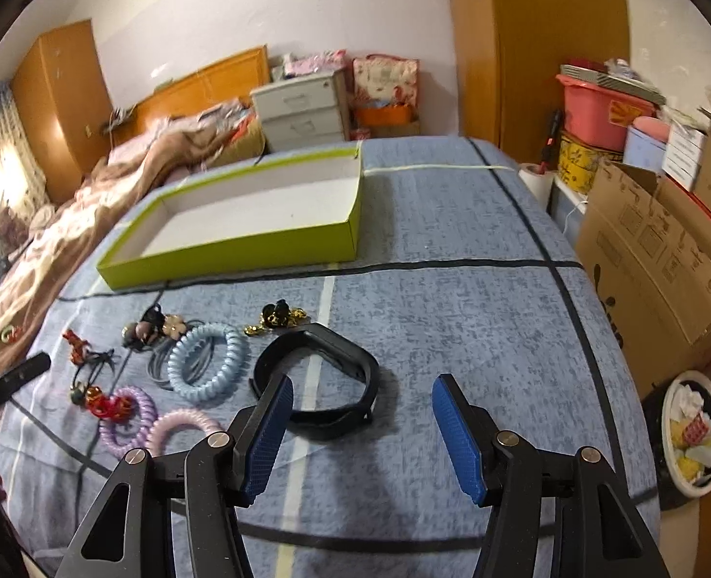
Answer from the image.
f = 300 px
The gold-and-black clip seen at column 277, row 317 and the empty lime-green box seen at column 246, row 244 are 6.5 cm apart.
The actual distance between the black wristband seen at column 321, row 387 and the point at column 588, row 349 is close to 15.0 cm.
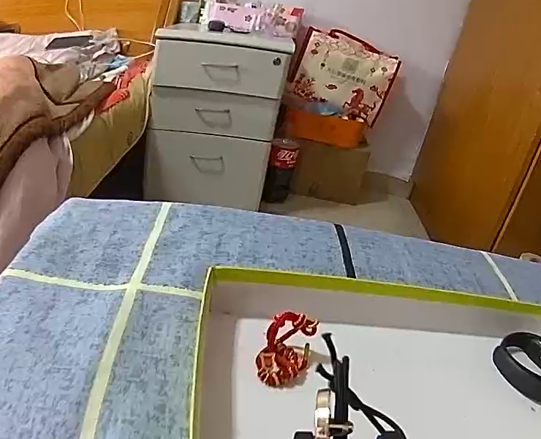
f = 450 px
The green box seen at column 254, row 436 and the red knot ornament seen at column 286, row 357 are 5.4 cm apart.
The actual distance between the point at column 243, row 63 and the point at column 372, row 108 is close to 57.3 cm.
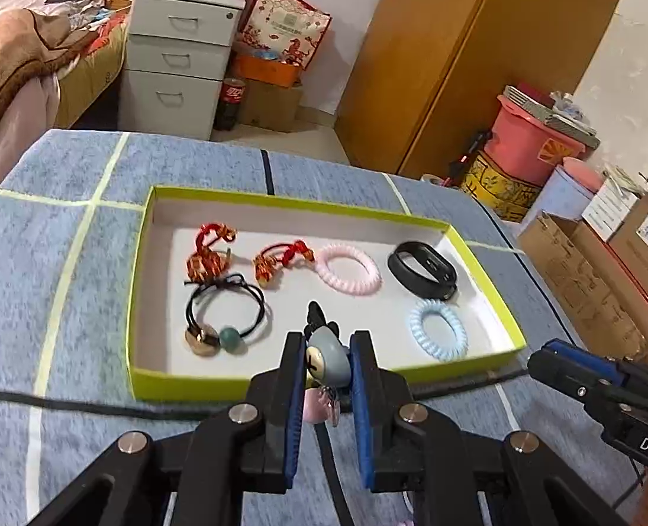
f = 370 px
The green-rimmed tray seen at column 190, row 383 and the pale blue coil seen at column 438, row 330 are 19.5 cm apart.
The actual distance between the grey drawer cabinet seen at column 178, row 61 and the pink coil seen at column 350, row 268 is close to 115.6 cm.
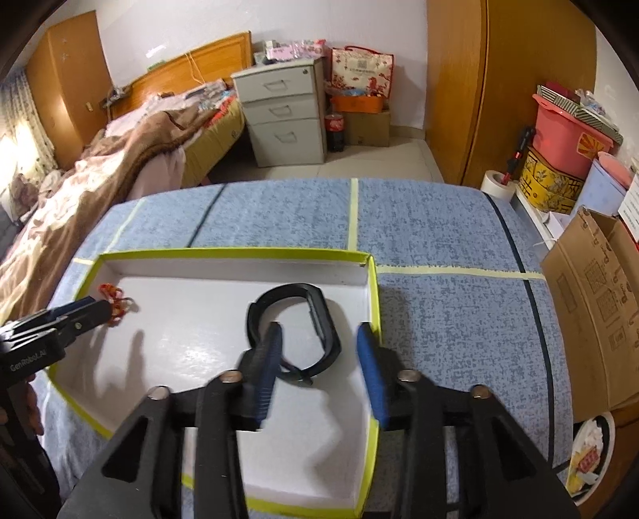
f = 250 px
The point at column 329, row 156 and the black wristband seen at column 296, row 325 are 130.4 cm apart.
The actual distance between the point at column 371, row 165 and the point at column 367, row 209 is close to 112.6 cm.
